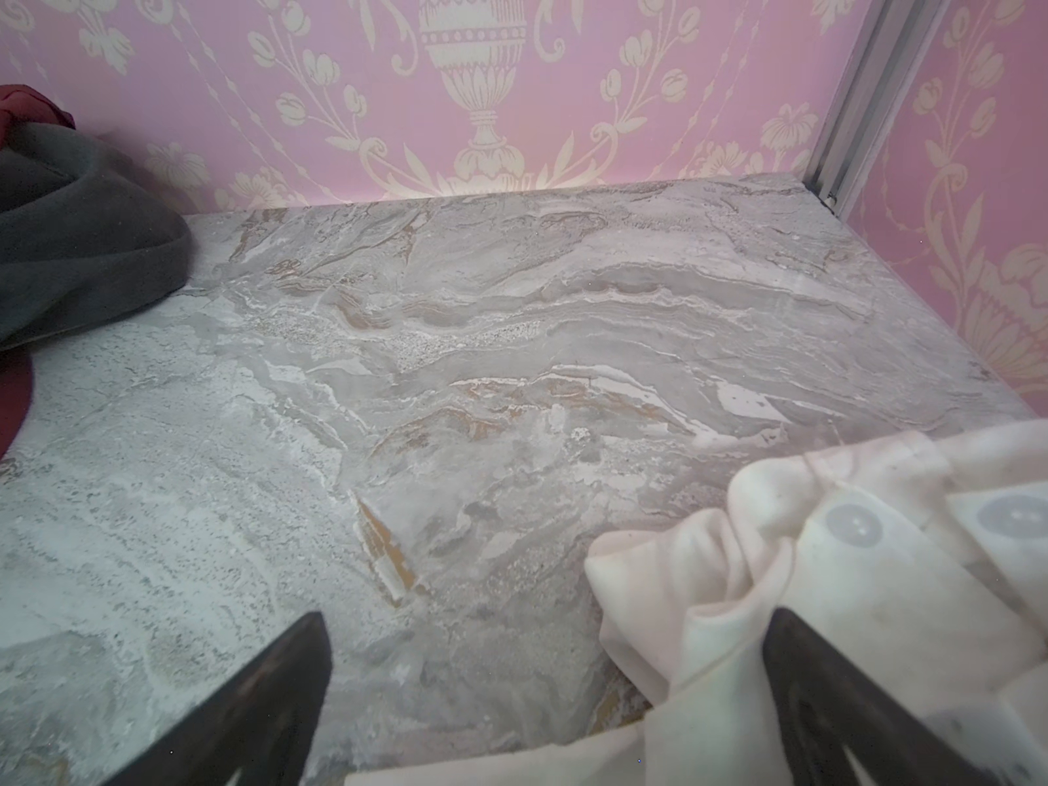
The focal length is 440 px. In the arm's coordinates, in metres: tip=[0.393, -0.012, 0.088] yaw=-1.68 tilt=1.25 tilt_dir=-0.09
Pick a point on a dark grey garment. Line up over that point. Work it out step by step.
Dark grey garment: at (48, 247)
Spot straight below the gripper: (546, 714)
Offset right in the image ~ -0.285 m
Offset up in the image ~ 0.203 m
Image right, in the arm's axes = (cos(yaw), sin(yaw)) = (cos(-1.68), sin(-1.68)) = (-0.109, -0.994)
Image up, in the arm's axes = (-sin(yaw), cos(yaw)) = (0.994, -0.109)
Move = offset right * image right + offset up * image up = -0.285 * (-0.109, -0.994) + 0.203 * (0.994, -0.109) = (0.233, 0.261) m
Target = tip + move = (0.393, -0.012) + (0.233, 0.261) = (0.626, 0.249) m
Length of the move = sqrt(0.233**2 + 0.261**2) = 0.350 m
Already lined up (within 0.02 m)? 0.350 >= 0.02, so no
